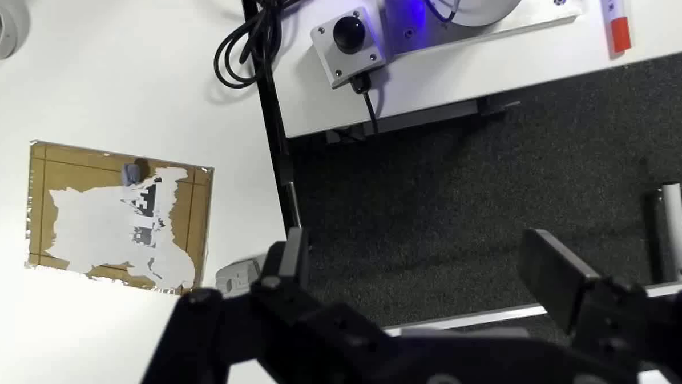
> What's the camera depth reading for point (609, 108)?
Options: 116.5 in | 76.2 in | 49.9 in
49.9 in
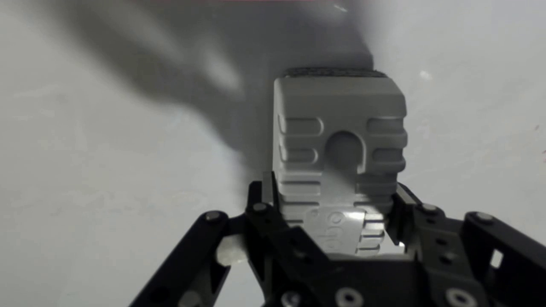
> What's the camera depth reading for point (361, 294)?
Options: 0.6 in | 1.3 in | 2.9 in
2.9 in
